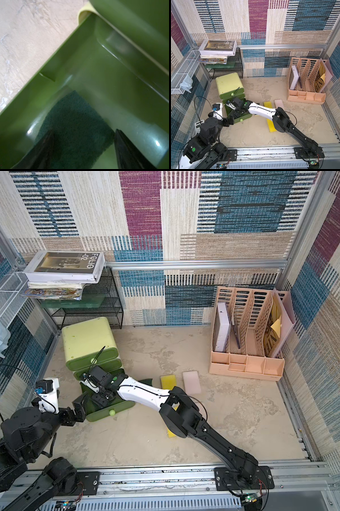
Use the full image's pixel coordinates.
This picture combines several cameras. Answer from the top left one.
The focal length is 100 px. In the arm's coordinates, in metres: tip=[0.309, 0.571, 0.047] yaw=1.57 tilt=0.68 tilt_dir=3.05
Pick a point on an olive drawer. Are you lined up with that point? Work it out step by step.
Olive drawer: at (46, 95)
Going straight down, the gripper lands at: (84, 136)
Offset right in the picture ≈ -0.048 m
Offset up in the picture ≈ 0.040 m
Picture right, in the arm's axes = (cos(yaw), sin(yaw)) = (cos(1.57), sin(1.57)) = (0.001, 1.000)
Picture up, in the arm's axes = (-sin(yaw), cos(yaw)) = (-1.000, 0.001)
Move = offset right × picture right + offset up × picture up = -0.048 × (0.001, 1.000) + 0.040 × (-1.000, 0.001) = (-0.040, -0.048) m
New position = tip + move = (0.309, 0.571) + (-0.040, -0.048) = (0.269, 0.523) m
Distance to move = √((-0.040)² + (-0.048)²) = 0.062 m
Lined up (within 0.02 m)? 0.062 ≥ 0.02, so no
